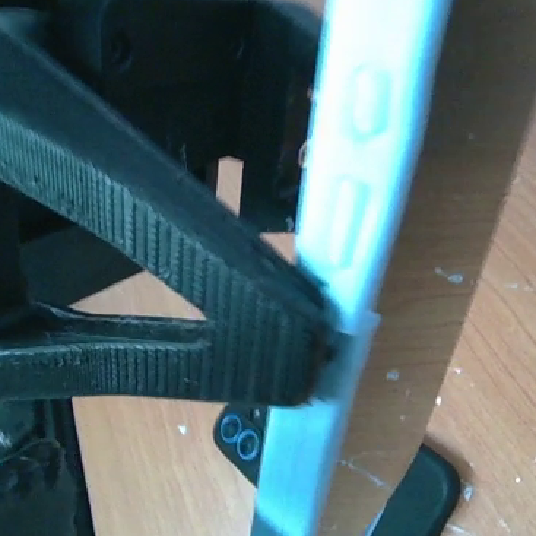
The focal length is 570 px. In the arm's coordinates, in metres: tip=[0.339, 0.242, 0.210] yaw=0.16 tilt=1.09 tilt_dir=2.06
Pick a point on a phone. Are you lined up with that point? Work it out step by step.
Phone: at (421, 504)
Going straight down, the gripper lands at: (315, 471)
Error right in the picture ≈ -0.058 m, ignoring height (the point only appears right of the landing spot because of the viewpoint)
Error up in the picture ≈ 0.019 m, ignoring height (the point only appears below the landing spot because of the viewpoint)
Picture right, in the arm's axes = (cos(yaw), sin(yaw)) = (cos(0.16), sin(0.16)) = (0.987, 0.159)
Picture up, in the arm's axes = (-sin(yaw), cos(yaw)) = (-0.159, 0.987)
Move = error right · picture right + error up · picture up = -0.058 · (0.987, 0.159) + 0.019 · (-0.159, 0.987) = (-0.060, 0.010) m
Target = tip + move = (0.339, 0.242) + (-0.060, 0.010) = (0.279, 0.252) m
Distance to move = √((-0.060)² + 0.010²) = 0.061 m
Lined up (within 0.02 m)? 0.061 ≥ 0.02, so no
